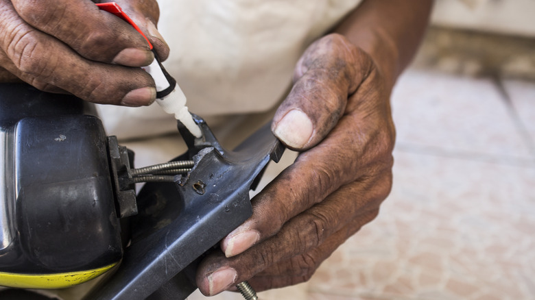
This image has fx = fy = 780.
What's farther from the viewpoint: the spot at pixel [230, 29] or the spot at pixel [289, 177]? -> the spot at pixel [230, 29]
depth of the glue tube at [171, 96] -> ~421 millimetres
What distance is the metal spring at [162, 167] from the camera at? -> ~409 millimetres
Please tell me the depth of the spot at pixel [90, 224] as seen from the camera. -> ~372 millimetres
Distance between the glue tube at [171, 96] and the metal spring at [162, 167] please -> ~40 millimetres
